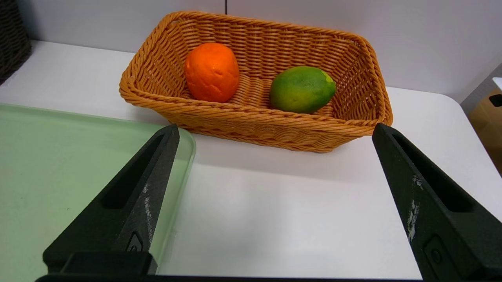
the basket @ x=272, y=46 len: 0.295 meters.
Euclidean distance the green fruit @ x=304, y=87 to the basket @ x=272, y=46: 0.112 meters.
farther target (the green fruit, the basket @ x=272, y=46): The basket.
